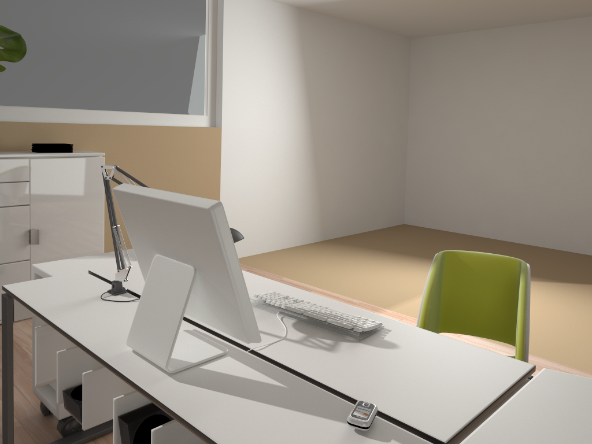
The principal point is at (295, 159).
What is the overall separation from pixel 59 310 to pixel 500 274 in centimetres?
162

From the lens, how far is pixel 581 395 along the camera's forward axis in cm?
118

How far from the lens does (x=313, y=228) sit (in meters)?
5.92

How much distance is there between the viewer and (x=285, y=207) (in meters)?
5.57

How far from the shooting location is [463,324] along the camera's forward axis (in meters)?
2.04

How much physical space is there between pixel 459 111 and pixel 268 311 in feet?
18.4

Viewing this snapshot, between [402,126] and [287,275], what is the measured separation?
335 centimetres

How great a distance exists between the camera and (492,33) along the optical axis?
20.9 ft

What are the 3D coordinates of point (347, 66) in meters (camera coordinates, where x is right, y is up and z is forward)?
(0.63, 1.13, 6.19)

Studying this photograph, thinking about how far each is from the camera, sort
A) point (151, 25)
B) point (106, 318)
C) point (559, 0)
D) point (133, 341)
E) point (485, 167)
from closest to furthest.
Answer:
point (133, 341) → point (106, 318) → point (151, 25) → point (559, 0) → point (485, 167)

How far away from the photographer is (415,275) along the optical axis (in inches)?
183

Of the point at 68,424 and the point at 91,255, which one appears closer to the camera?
the point at 68,424

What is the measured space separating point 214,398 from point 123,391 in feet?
1.56

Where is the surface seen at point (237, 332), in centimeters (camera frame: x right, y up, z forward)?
(-14, -42, 124)

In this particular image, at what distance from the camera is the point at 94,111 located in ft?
13.4

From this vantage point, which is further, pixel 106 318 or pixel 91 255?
pixel 91 255

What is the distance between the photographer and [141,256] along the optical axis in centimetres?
147

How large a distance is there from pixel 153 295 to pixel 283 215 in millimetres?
4227

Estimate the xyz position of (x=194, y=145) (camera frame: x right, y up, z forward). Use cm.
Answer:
(-93, 13, 467)

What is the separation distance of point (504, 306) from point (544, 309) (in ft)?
7.15

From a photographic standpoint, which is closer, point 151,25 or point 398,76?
point 151,25

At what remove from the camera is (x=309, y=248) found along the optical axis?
5.64 meters

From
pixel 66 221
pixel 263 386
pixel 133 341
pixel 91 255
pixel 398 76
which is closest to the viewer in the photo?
pixel 263 386
